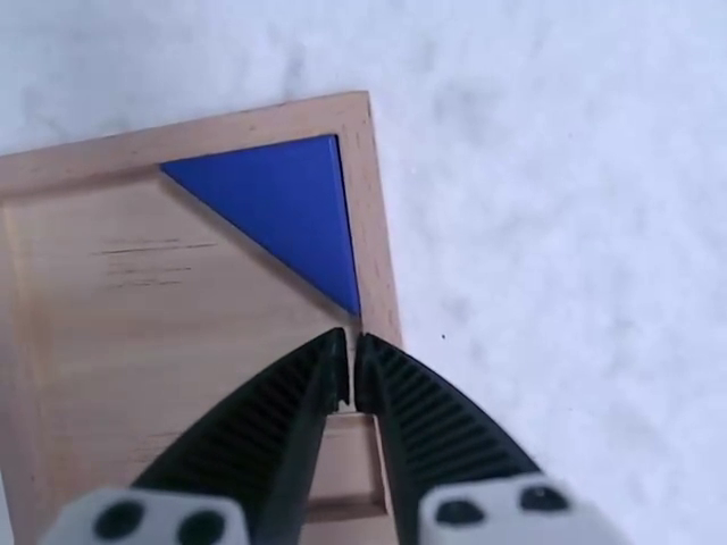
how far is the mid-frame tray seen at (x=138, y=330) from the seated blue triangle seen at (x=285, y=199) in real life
~6 cm
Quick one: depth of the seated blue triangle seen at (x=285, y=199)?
~13 cm
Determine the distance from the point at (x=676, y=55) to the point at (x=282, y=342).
~13 cm
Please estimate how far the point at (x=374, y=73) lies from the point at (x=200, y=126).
~5 cm
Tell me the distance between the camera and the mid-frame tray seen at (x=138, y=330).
~15 cm
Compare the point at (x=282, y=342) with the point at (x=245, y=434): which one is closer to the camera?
the point at (x=245, y=434)
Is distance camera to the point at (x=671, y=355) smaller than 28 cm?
yes
